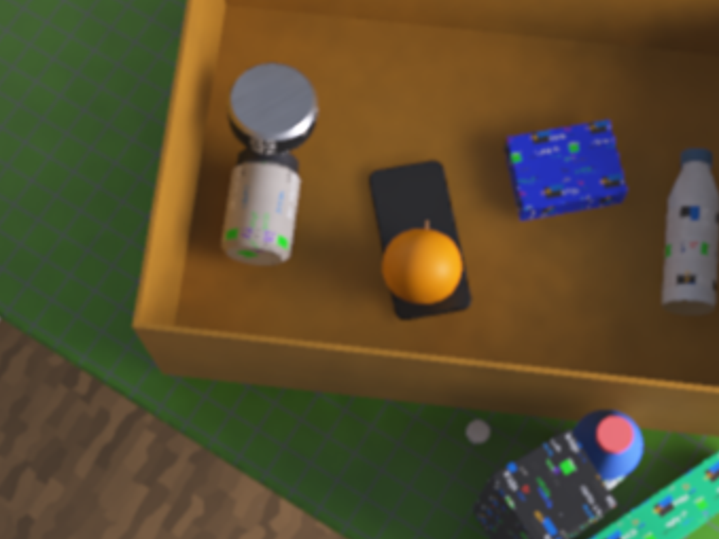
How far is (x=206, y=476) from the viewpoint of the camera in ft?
6.54

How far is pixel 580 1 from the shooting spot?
1.31m

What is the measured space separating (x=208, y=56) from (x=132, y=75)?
0.10 meters

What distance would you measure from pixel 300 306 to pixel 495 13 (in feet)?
1.16

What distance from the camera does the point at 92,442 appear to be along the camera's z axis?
2.01 m

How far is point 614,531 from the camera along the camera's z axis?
1204mm

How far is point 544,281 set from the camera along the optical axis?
1.31 meters

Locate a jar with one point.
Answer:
(261, 209)

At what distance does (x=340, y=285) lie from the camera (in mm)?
1311

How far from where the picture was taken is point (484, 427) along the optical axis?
1267 millimetres

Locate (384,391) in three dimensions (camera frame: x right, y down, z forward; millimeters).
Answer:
(24, 114, 1247)

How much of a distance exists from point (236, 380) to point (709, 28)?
57.9 cm

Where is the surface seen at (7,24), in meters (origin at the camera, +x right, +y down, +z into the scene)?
(-0.366, -0.254, 1.405)

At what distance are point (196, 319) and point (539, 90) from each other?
41.9 centimetres

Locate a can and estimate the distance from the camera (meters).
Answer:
(272, 109), 1.265 meters

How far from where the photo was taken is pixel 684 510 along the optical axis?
1.21m
